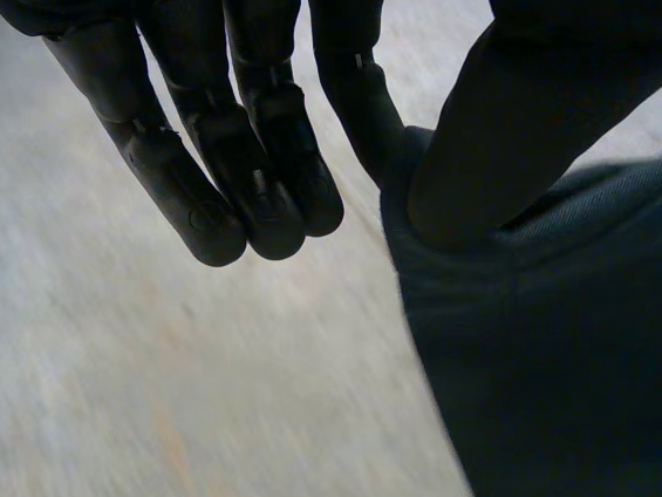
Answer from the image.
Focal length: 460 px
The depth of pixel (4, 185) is 67.2 cm.
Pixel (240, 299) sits 57.9 cm from the camera.
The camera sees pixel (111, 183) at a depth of 67.3 cm.
